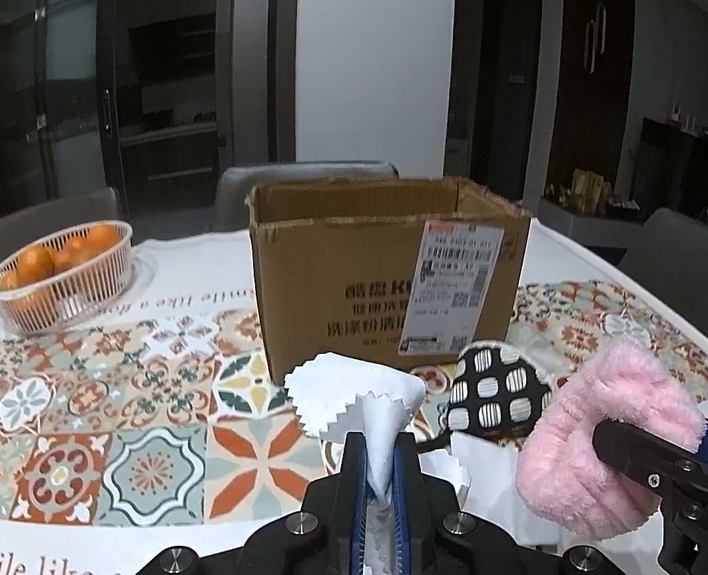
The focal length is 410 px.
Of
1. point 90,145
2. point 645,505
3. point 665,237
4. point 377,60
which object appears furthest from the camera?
point 90,145

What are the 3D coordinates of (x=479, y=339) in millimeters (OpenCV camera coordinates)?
(119, 48, 376)

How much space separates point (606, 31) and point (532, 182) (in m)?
1.306

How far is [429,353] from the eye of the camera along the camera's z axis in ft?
1.217

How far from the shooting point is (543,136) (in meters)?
2.470

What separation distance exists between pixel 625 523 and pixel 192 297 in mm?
515

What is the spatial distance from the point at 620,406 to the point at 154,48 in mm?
3833

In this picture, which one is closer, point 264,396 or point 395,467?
point 395,467

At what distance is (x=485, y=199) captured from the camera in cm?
39.9

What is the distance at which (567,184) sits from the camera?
248.7cm

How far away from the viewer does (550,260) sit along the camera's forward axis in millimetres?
637

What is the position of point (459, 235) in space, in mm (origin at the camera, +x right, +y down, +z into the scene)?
(83, -43, 318)

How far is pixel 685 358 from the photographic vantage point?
15.30 inches

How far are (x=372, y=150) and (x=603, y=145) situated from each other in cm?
196.1

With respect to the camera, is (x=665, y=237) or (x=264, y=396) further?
(x=665, y=237)

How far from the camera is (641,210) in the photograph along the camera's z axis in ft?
7.740

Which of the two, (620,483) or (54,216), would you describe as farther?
(54,216)

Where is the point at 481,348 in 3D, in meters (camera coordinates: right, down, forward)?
(0.106, 0.049, 0.326)

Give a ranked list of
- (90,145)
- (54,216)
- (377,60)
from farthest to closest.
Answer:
(90,145) → (377,60) → (54,216)

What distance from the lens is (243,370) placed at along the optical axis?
378 millimetres

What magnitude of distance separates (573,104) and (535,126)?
34.9cm

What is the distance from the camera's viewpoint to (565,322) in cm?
46.0

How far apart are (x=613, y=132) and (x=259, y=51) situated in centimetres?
240.7
